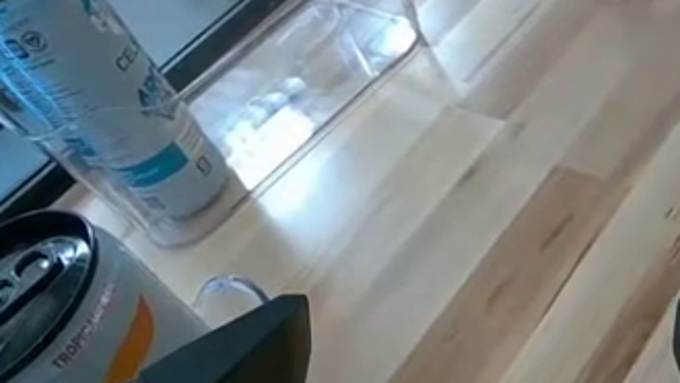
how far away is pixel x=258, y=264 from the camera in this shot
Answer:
37.8 cm
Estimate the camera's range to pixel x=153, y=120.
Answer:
38.5 cm
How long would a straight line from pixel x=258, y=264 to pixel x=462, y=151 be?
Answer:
13.0 cm
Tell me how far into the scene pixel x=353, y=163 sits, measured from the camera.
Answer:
40.3 cm
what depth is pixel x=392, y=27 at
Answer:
48.7 cm
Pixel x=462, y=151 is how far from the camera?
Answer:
37.2 cm
